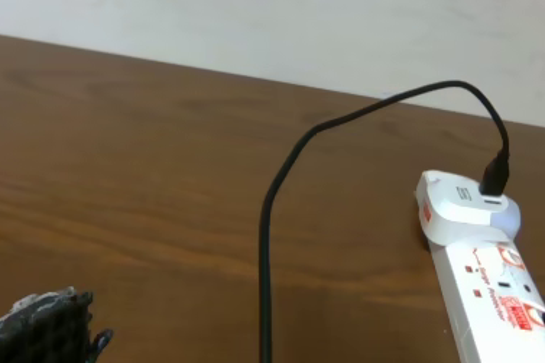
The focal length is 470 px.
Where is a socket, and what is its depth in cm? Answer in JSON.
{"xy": [498, 307], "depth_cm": 29.9}
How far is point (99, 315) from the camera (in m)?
0.27
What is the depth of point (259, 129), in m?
0.49
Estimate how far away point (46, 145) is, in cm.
41.6
